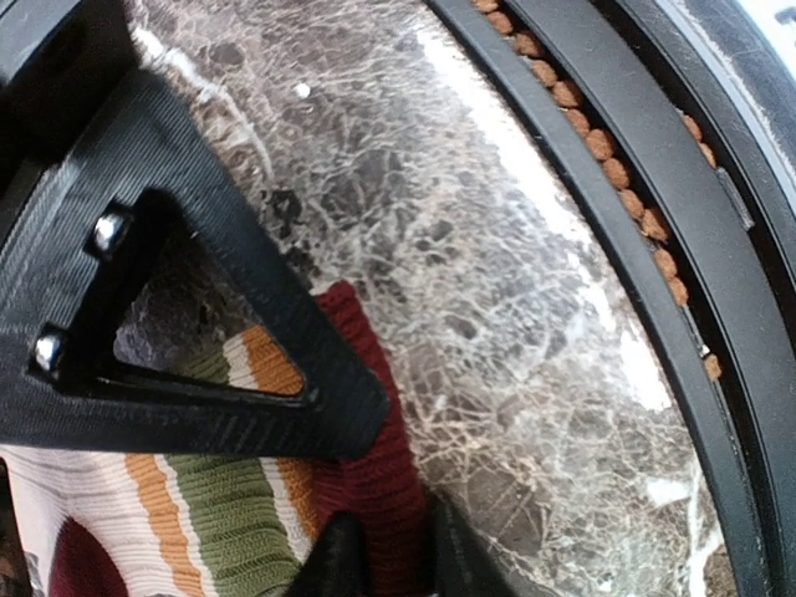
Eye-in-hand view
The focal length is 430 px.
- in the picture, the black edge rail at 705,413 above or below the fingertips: Above
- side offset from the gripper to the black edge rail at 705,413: Right by 7.9 cm
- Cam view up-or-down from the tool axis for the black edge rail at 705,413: Up
